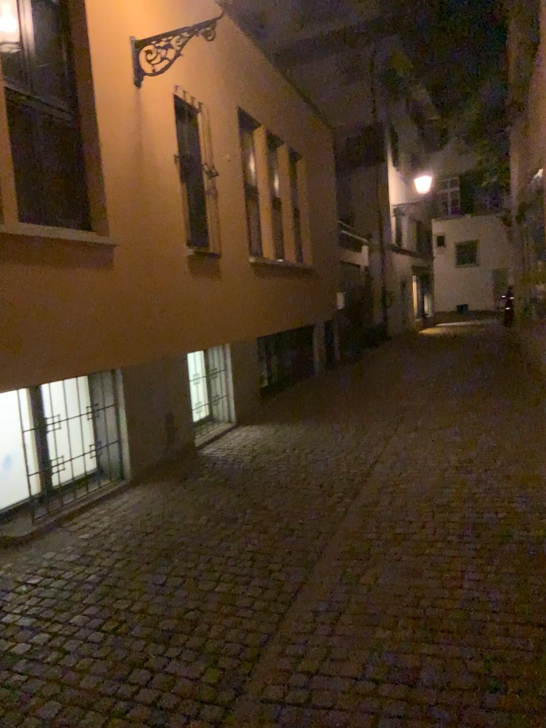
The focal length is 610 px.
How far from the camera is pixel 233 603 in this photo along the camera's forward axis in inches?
124

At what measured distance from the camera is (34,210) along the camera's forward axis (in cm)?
418

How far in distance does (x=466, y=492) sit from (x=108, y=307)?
312 centimetres

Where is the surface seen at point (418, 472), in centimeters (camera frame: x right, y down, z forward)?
(120, 95, 500)

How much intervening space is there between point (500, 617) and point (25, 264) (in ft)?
11.6

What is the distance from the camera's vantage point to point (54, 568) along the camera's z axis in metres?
3.61

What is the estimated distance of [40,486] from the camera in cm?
451

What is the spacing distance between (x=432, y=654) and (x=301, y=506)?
2031 millimetres

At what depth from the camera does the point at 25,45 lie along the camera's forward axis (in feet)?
13.5

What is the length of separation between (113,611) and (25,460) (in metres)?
1.69

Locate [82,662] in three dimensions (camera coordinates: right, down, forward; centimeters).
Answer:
(-84, 136, 269)

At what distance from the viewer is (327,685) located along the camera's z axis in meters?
2.47

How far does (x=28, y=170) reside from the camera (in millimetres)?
4137

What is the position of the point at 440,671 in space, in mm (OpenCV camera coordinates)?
(682, 1271, 2451)

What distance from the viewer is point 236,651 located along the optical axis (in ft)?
8.96

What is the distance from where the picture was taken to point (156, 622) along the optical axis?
300cm

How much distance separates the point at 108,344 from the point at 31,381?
824 millimetres

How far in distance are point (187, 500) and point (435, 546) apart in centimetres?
203
